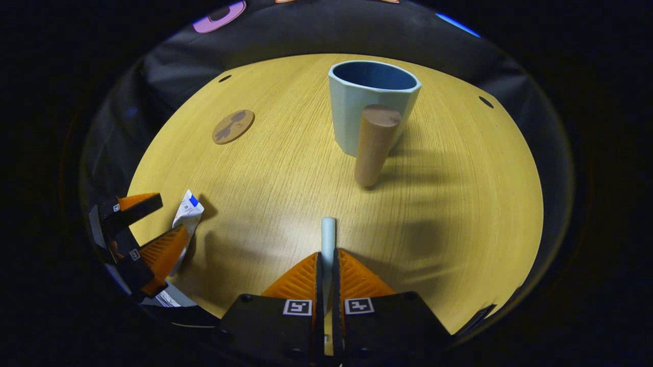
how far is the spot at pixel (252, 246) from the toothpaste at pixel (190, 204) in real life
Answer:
I get 0.110 meters.
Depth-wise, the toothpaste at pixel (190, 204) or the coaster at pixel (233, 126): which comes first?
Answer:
It's the toothpaste.
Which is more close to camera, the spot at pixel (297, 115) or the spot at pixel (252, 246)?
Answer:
The spot at pixel (252, 246) is closest.
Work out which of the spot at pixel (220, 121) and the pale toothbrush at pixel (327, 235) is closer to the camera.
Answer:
The pale toothbrush at pixel (327, 235) is nearer the lens.
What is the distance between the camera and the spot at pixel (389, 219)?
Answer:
Its depth is about 0.151 meters.
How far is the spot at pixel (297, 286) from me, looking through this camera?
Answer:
That's 0.085 meters.
